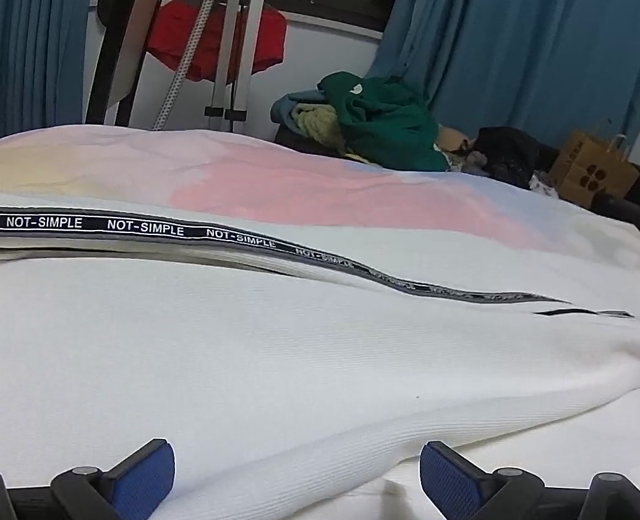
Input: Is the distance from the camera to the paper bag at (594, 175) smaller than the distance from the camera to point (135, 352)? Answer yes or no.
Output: no
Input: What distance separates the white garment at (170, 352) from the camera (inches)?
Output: Depth: 7.7 in.
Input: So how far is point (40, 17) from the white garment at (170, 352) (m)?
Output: It's about 1.675 m.
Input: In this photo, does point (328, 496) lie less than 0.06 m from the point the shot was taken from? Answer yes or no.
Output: no
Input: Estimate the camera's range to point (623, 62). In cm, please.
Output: Close to 164.2 cm.
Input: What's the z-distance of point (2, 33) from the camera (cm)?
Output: Roughly 124.5 cm.
